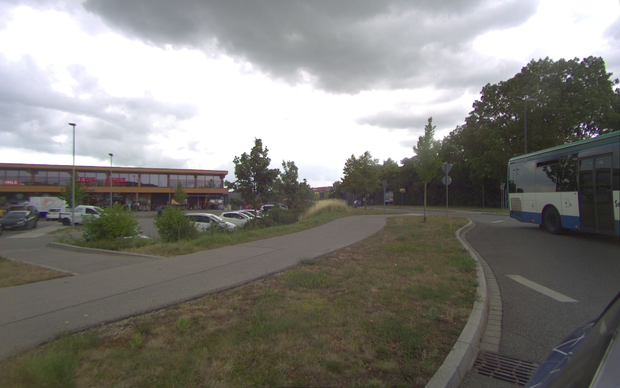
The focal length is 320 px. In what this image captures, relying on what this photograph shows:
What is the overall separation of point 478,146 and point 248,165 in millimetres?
33856

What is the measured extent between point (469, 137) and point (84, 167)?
6413 cm

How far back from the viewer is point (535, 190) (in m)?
12.4

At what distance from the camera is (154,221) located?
11.9 meters

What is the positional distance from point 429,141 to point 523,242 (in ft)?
27.5

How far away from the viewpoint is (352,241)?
9.41 metres

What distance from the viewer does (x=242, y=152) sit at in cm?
1928

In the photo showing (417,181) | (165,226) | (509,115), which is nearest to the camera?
(165,226)

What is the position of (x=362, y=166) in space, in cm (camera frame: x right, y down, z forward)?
(607, -250, 3419)

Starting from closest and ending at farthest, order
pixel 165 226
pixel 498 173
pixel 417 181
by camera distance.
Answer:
pixel 165 226
pixel 498 173
pixel 417 181

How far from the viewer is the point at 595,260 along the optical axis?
676 centimetres

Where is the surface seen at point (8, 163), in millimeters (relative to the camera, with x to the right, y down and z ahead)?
(-50494, -4363, 54527)

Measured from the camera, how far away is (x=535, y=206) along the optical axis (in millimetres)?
12460

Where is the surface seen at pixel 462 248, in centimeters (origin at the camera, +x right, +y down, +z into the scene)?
(388, 138, 792)

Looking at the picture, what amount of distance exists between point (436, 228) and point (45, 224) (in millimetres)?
35485

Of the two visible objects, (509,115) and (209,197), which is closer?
(509,115)

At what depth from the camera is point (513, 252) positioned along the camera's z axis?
8015 millimetres

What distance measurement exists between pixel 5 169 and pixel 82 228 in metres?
63.1

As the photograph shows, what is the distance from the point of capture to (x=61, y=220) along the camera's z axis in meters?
30.5

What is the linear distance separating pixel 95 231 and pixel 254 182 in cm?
918

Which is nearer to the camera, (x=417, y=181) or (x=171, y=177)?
(x=417, y=181)

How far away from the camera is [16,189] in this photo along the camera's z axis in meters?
50.1
